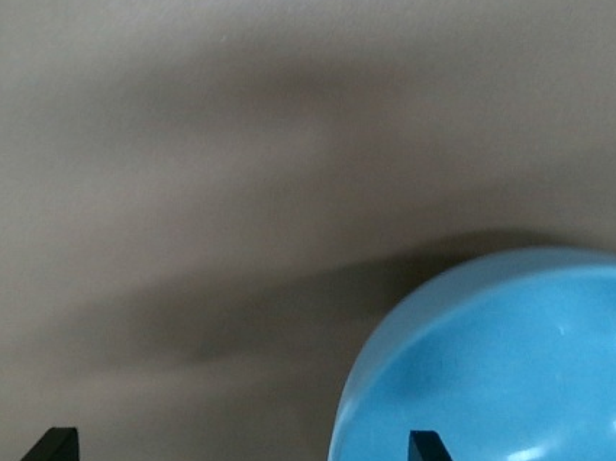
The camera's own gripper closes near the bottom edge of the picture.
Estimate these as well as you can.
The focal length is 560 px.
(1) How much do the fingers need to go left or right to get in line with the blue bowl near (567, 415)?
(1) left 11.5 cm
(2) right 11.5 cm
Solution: 2
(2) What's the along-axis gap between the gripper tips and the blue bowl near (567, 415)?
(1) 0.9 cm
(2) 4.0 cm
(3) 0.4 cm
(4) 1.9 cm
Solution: 2
